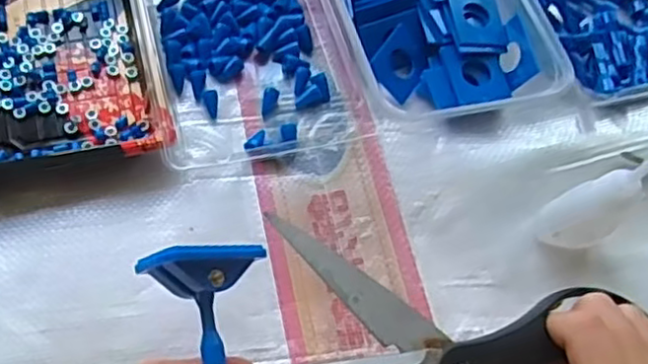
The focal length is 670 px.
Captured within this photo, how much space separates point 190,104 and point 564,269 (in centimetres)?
22.2

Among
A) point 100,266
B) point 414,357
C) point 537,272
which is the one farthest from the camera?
point 537,272

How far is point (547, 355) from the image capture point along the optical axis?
31.8 cm

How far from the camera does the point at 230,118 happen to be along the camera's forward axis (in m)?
0.388

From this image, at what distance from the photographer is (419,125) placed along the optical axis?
0.403 m

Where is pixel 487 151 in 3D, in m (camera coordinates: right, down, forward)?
(0.091, -0.018, 0.404)

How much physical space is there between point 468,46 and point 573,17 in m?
0.086

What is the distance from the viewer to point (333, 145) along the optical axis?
0.388 meters

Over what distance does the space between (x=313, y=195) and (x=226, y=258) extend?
4.61 inches

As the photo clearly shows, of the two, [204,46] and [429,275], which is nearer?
[429,275]

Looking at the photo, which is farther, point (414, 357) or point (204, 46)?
point (204, 46)

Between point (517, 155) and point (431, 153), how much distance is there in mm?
48

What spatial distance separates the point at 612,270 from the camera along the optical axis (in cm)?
38.9

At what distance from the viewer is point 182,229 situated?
349mm

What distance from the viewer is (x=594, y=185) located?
1.118ft

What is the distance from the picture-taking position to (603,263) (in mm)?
388

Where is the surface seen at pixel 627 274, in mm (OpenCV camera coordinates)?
(158, 49, 389)

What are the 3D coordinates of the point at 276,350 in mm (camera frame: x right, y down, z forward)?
(-25, 83, 333)

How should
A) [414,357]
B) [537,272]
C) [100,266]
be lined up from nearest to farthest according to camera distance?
1. [414,357]
2. [100,266]
3. [537,272]

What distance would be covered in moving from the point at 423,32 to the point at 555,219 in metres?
0.132

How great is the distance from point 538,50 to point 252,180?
0.590ft

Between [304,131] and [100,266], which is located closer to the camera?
[100,266]

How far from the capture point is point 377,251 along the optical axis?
14.20 inches
